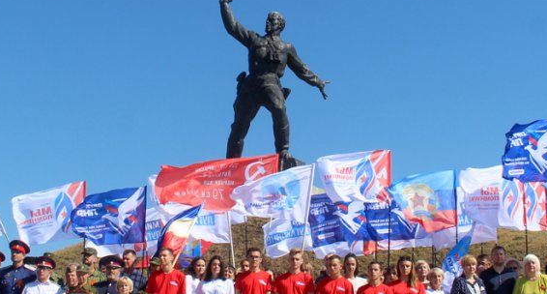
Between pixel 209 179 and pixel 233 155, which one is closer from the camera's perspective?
pixel 209 179

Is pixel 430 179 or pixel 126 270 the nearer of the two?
pixel 126 270

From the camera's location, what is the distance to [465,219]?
1954 cm

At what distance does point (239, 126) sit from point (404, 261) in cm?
1533

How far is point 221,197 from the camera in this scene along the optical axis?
60.8 ft

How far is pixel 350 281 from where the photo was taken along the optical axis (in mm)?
11731

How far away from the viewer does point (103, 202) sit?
17719mm

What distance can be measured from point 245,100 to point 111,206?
949cm

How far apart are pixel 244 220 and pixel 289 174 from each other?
6.50 ft

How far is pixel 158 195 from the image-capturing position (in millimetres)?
18904

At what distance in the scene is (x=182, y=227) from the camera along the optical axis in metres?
15.2

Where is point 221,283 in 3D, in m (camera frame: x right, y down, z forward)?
(-0.61, 1.60, 11.66)

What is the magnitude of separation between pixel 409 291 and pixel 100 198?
25.4ft

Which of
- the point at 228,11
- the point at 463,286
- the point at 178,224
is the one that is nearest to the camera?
the point at 463,286

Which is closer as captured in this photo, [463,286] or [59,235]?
[463,286]

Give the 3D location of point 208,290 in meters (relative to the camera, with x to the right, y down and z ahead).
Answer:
(-0.76, 1.68, 11.62)

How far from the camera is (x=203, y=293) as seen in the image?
11.6 m

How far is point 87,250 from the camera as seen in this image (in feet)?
41.2

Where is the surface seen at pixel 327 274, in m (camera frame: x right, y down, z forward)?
(0.63, 1.50, 11.77)

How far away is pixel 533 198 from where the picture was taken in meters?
20.6

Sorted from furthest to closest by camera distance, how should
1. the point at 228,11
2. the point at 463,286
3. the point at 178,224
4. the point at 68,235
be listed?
1. the point at 228,11
2. the point at 68,235
3. the point at 178,224
4. the point at 463,286

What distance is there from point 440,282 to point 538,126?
753 cm

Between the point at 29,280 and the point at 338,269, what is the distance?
153 inches
